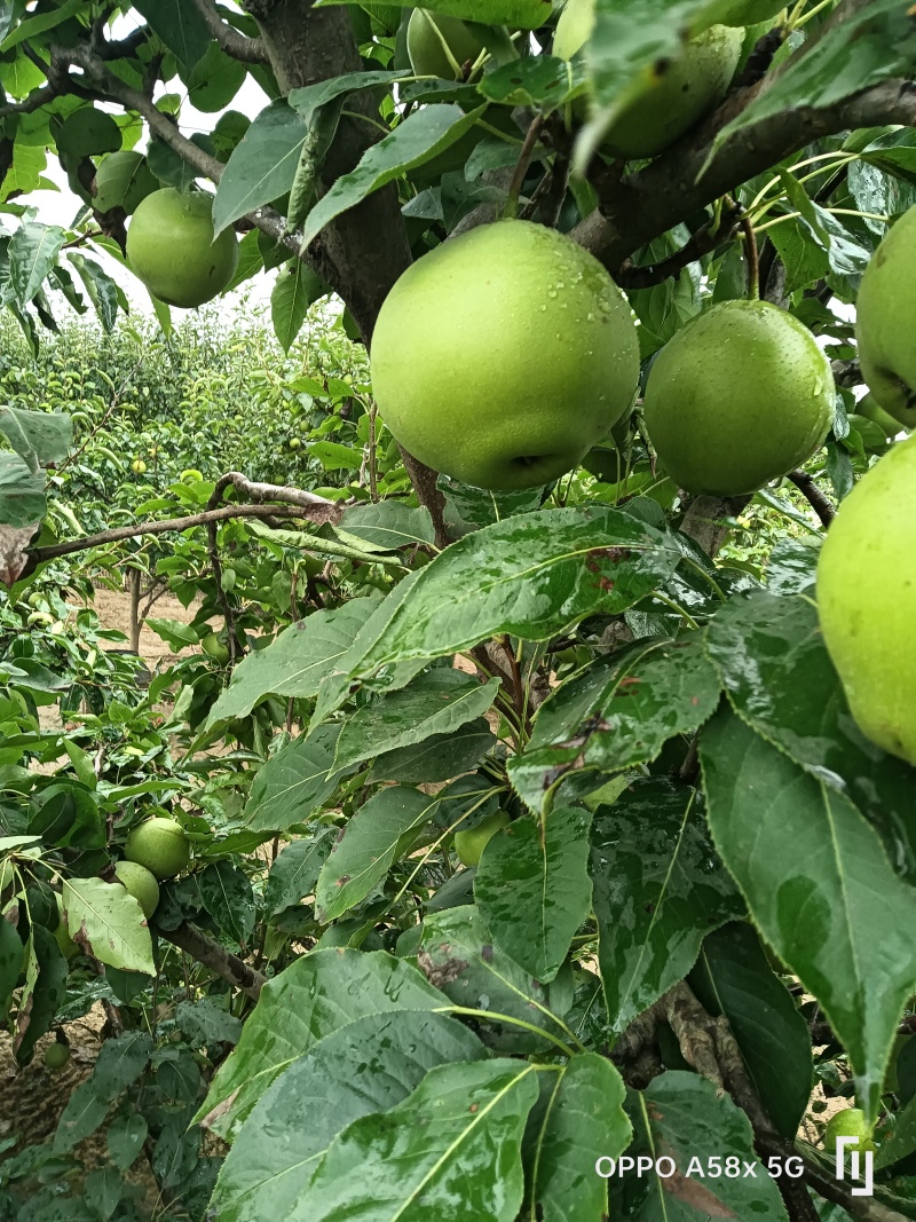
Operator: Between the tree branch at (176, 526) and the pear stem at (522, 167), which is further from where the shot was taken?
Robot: The tree branch.
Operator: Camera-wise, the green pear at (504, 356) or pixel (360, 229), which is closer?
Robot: The green pear at (504, 356).
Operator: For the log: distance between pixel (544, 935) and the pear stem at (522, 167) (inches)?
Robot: About 10.3 in.
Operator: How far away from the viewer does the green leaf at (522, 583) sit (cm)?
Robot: About 32.1 cm.
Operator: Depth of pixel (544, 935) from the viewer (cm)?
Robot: About 38.8 cm.
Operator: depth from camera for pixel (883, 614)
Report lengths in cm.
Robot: About 25.3 cm.
